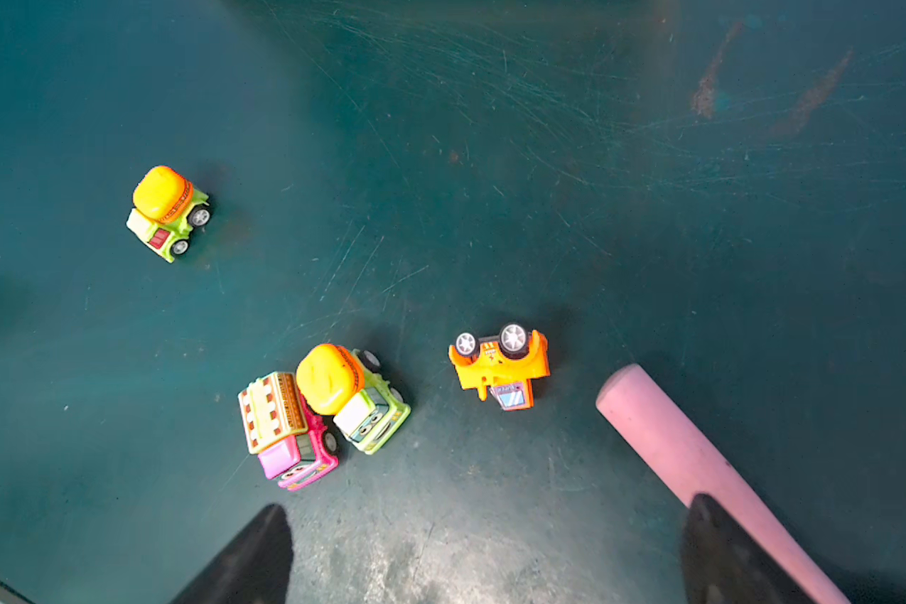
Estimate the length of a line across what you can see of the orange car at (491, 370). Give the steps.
Actual size ≈ 4.1 cm
Edges: (459, 378), (546, 359)
Apparent size = √((546 − 459)² + (378 − 359)²) = 89 px
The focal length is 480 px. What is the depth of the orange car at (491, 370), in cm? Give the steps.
Distance from the camera = focal length × actual size ÷ apparent size = 480 × 4.1 ÷ 89 = 22.1 cm
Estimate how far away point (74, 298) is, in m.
0.333
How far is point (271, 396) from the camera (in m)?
0.233
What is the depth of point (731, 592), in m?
0.077
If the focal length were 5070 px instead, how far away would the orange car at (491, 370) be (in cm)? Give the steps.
Distance from the camera = focal length × actual size ÷ apparent size = 5070 × 4.1 ÷ 89 = 233.6 cm
